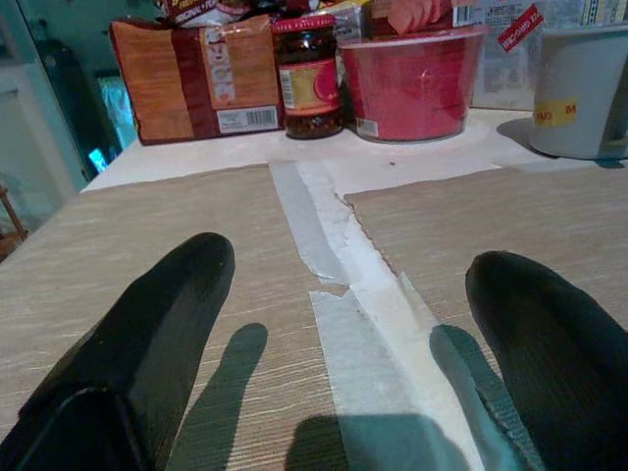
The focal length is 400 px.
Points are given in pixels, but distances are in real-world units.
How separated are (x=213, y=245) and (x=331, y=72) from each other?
1.053 feet

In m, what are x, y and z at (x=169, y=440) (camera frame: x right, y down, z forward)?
(-0.027, 0.037, 0.071)

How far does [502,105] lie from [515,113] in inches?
0.81

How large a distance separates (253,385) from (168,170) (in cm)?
27.6

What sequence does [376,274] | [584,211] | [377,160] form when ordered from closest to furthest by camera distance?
[376,274], [584,211], [377,160]

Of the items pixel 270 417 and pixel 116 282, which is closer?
pixel 270 417

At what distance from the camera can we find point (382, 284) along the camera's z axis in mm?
176

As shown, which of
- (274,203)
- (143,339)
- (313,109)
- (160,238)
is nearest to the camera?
(143,339)

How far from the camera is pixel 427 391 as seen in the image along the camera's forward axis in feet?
0.41

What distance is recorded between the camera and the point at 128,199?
0.986ft

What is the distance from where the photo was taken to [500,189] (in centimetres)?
24.5

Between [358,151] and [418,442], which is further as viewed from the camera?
[358,151]

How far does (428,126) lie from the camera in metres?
0.34

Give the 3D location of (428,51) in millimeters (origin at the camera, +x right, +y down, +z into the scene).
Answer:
(86, -144, 308)

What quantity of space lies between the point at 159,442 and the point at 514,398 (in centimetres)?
7.0

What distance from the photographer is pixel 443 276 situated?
0.17 metres

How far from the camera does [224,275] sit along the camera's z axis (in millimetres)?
100

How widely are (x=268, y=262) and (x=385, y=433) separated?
0.11 m

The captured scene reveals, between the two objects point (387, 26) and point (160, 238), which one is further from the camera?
point (387, 26)

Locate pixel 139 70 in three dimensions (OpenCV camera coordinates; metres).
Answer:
(-0.182, -0.170, 0.405)

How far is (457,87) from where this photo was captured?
13.14 inches

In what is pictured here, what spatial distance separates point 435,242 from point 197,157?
27.1cm

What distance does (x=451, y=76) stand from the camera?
1.065 ft
